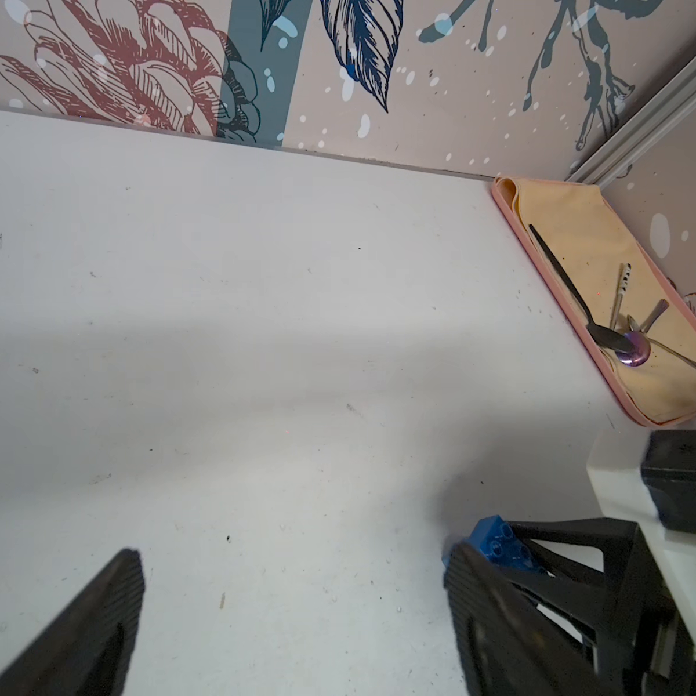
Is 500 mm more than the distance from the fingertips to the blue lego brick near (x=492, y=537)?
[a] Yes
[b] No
[a]
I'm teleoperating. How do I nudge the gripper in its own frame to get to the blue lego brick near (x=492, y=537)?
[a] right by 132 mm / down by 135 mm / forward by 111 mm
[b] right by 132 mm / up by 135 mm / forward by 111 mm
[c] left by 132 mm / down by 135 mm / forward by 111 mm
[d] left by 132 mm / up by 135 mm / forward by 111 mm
[a]
